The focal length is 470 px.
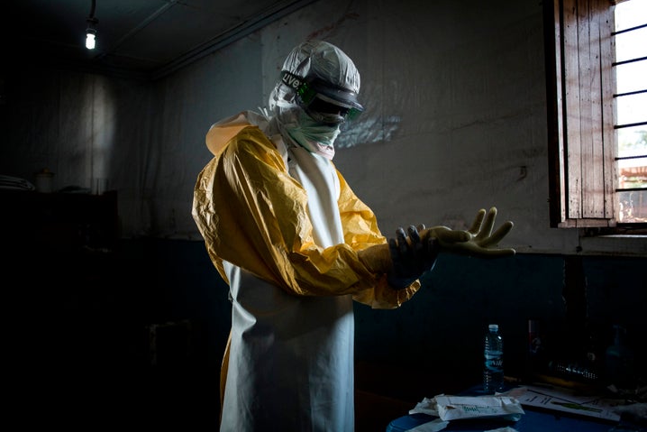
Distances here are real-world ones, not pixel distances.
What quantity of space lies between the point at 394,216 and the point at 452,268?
39 cm

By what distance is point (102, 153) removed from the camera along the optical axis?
398cm

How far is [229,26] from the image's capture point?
3.19 metres

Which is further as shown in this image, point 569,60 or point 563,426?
point 569,60

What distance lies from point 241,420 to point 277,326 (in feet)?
0.88

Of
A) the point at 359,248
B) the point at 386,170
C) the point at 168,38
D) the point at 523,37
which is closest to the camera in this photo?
the point at 359,248

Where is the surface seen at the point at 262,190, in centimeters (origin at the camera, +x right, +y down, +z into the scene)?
(-14, -6, 109)

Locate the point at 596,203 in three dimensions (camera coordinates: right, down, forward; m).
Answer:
(1.03, -0.05, 1.75)

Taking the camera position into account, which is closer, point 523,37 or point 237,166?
point 237,166

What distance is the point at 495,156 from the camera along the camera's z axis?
1.88 m

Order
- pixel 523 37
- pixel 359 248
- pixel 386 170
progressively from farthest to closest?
pixel 386 170 → pixel 523 37 → pixel 359 248

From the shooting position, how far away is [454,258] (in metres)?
2.00

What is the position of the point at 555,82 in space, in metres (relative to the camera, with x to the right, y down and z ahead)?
(0.79, -0.45, 1.58)

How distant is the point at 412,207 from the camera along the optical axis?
2168mm

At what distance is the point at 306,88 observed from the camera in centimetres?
128

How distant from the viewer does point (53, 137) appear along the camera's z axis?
3.77 meters

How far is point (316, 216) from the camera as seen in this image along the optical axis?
132 centimetres

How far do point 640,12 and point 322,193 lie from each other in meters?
1.44

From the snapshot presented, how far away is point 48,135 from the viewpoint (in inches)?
147

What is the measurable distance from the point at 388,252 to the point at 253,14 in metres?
2.42

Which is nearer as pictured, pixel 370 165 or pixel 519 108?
pixel 519 108

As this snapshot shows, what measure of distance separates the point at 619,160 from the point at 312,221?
132 centimetres

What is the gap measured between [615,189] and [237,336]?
1.54 m
